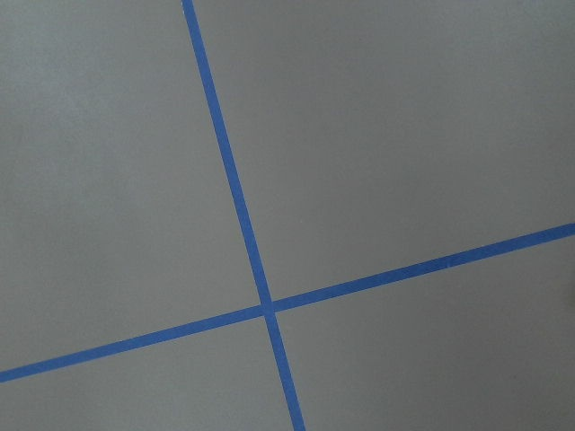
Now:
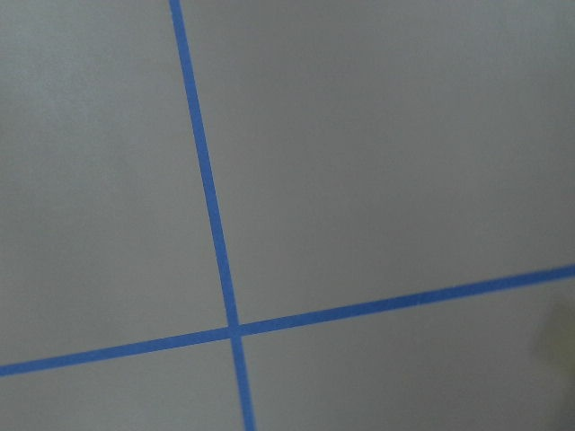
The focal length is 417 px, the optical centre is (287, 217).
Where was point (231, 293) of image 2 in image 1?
[261, 271]
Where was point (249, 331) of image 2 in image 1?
[283, 307]
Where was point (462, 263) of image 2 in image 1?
[489, 222]
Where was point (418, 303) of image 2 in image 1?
[448, 265]
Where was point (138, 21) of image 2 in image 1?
[149, 13]
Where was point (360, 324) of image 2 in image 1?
[392, 291]
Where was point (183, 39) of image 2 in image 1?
[194, 26]
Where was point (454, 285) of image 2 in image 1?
[483, 245]
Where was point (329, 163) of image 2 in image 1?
[348, 135]
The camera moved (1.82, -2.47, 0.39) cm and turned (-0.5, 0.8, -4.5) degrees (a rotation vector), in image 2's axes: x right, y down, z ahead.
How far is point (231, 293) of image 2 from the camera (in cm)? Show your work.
Same point in image 1: (261, 271)
Lens distortion: small
Corrected for the turn = (261, 271) rotated by (0.5, -0.8, 4.5) degrees = (251, 265)
Disparity in y = 265 − 293 = -28 px
Pixels from centre = 265 − 217 = 48 px
Depth = (focal length × move down − pixels from centre × move ahead) / disparity = (417 × (-2.47) − 48 × 0.39) / (-28) = (-1029.99 − 18.72) / (-28) = -1048.71 / (-28) = 37.5 cm
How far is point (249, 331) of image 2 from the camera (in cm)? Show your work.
Same point in image 1: (283, 307)
Lens distortion: small
Corrected for the turn = (283, 307) rotated by (0.5, -0.8, 4.5) degrees = (270, 302)
Disparity in y = 302 − 331 = -29 px
Pixels from centre = 302 − 217 = 85 px
Depth = (focal length × move down − pixels from centre × move ahead) / disparity = (417 × (-2.47) − 85 × 0.39) / (-29) = (-1029.99 − 33.15) / (-29) = -1063.14 / (-29) = 36.7 cm
